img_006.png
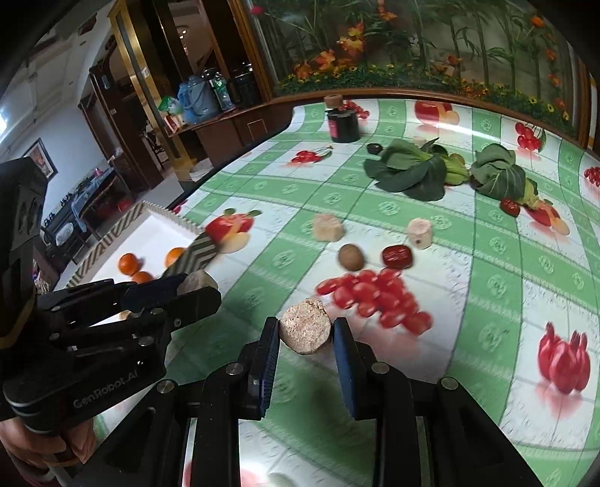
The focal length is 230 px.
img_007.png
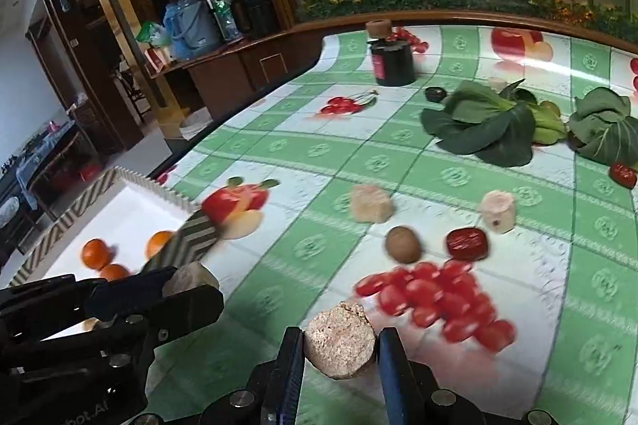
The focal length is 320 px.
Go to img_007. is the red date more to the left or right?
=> Right.
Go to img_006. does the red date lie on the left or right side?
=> Right.
